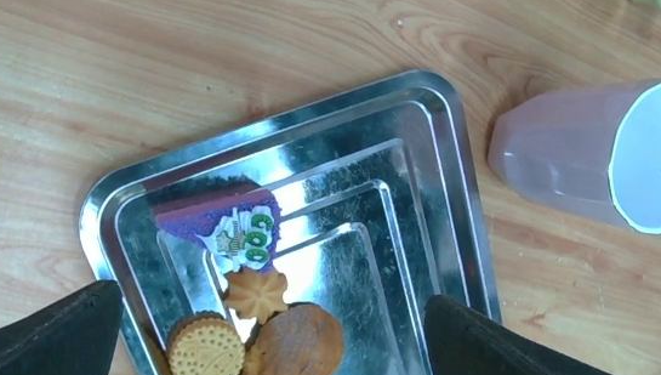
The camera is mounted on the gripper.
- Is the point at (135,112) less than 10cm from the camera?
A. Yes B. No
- B
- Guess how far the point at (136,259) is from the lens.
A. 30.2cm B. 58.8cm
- A
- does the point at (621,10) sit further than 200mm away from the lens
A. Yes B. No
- A
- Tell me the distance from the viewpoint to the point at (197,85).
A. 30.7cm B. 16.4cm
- A
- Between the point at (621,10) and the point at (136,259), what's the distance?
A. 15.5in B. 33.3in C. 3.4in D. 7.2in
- A
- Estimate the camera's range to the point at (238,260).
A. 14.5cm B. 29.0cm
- B
